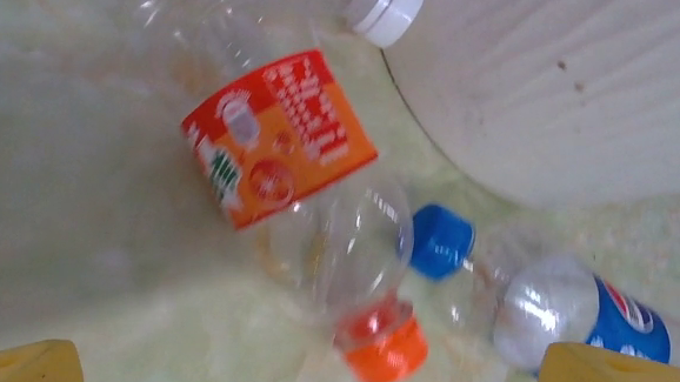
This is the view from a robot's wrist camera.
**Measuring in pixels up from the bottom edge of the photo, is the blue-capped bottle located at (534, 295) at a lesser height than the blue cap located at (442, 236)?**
yes

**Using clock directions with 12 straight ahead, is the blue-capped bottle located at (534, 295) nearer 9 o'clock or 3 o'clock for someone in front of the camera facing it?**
9 o'clock

